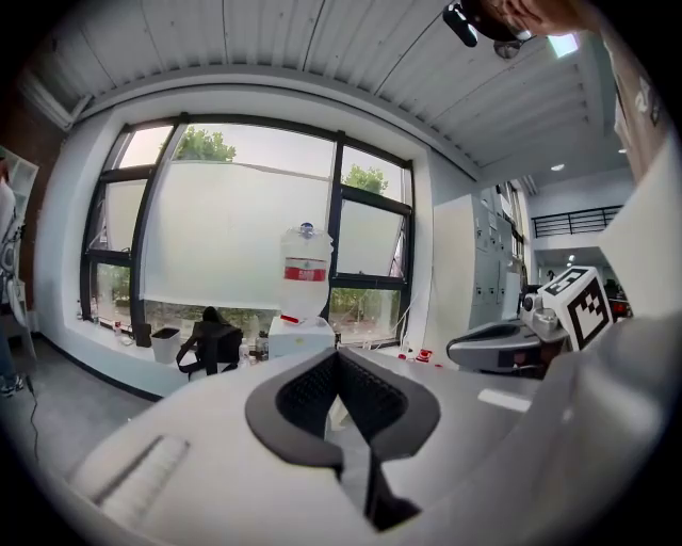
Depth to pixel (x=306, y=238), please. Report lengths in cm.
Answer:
70.3 centimeters
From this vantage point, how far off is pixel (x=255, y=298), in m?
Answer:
1.221 meters
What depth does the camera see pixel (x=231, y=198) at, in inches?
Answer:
44.3 inches
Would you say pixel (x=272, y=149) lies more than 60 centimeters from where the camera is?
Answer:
yes
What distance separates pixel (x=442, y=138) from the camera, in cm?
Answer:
146.0 centimeters
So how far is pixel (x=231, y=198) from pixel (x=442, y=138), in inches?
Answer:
96.9 inches
